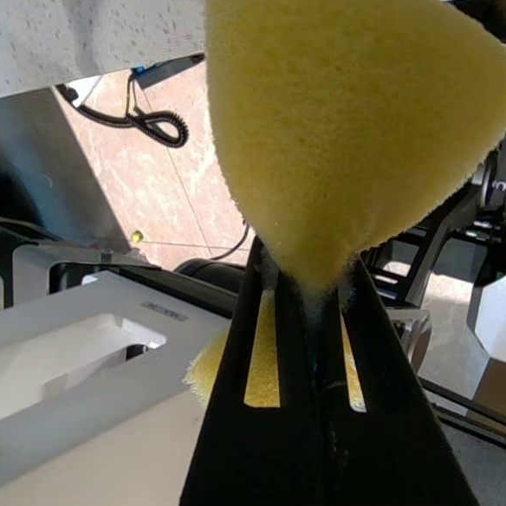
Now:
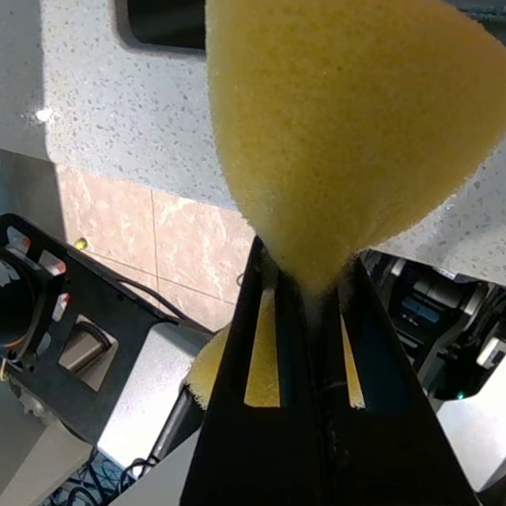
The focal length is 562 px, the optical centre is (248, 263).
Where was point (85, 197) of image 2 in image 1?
[125, 192]
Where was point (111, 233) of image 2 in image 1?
[157, 218]
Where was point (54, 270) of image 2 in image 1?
out of view
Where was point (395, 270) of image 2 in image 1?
hidden
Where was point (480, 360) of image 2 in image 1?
out of view
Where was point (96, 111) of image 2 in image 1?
out of view
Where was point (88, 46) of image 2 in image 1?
out of view
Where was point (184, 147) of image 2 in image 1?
out of view
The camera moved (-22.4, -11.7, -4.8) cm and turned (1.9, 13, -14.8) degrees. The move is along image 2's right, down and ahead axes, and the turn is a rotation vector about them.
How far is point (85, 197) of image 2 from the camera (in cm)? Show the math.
Match in image 1: (125, 192)
Lens distortion: small
Corrected for the turn = (125, 192) rotated by (-1.9, -13, 14.8) degrees = (7, 158)
Parallax in x = 7 - 85 = -78 px
Pixels from centre = 7 - 248 = -241 px
Depth = (focal length * move right - pixels from centre * move ahead) / parallax = (562 * (-22.4) - (-241) * (-4.8)) / (-78) = (-12588.8 - 1156.8) / (-78) = -13745.6 / (-78) = 176.2 cm
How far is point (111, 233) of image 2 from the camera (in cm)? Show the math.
Match in image 1: (157, 218)
Lens distortion: small
Corrected for the turn = (157, 218) rotated by (-1.9, -13, 14.8) degrees = (34, 194)
Parallax in x = 34 - 111 = -77 px
Pixels from centre = 34 - 248 = -214 px
Depth = (focal length * move right - pixels from centre * move ahead) / parallax = (562 * (-22.4) - (-214) * (-4.8)) / (-77) = (-12588.8 - 1027.2) / (-77) = -13616 / (-77) = 176.8 cm
